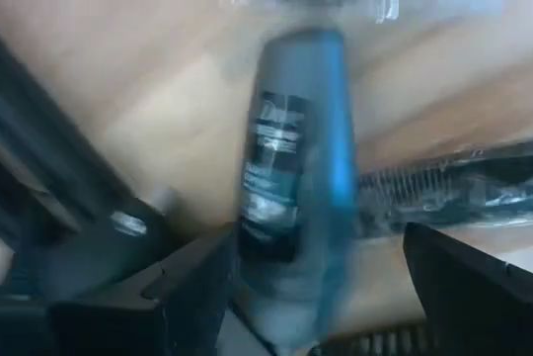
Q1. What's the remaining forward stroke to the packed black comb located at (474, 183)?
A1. 12mm.

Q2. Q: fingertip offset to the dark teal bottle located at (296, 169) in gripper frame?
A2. Left 11mm, up 25mm, back 4mm.

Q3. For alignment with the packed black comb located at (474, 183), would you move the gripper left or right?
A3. Right.

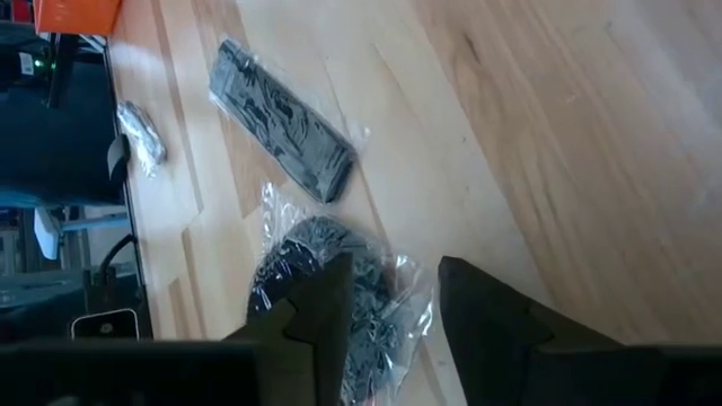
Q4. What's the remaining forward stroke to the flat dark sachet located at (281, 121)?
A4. 35mm.

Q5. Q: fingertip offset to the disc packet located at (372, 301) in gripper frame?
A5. Left 7mm, down 6mm, back 10mm.

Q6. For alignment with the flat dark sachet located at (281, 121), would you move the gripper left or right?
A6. Left.

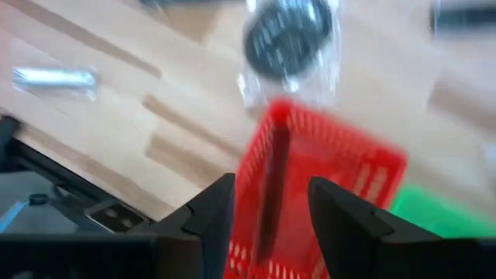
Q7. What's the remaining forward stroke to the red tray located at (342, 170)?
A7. 124mm.

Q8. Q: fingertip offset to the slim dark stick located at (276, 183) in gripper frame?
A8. Right 17mm, down 72mm, forward 124mm.

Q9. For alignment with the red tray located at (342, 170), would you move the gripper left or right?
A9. Right.

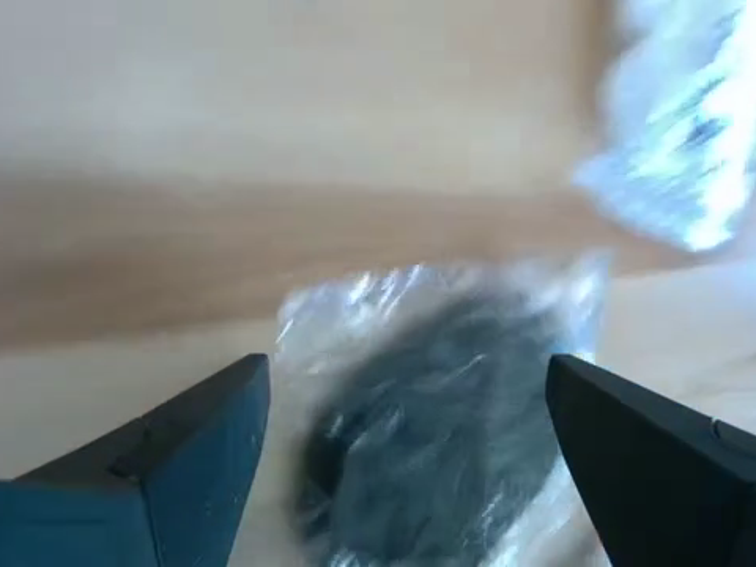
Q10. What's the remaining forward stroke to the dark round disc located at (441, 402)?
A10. 28mm.

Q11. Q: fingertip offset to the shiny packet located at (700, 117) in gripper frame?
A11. Right 92mm, up 52mm, forward 69mm.

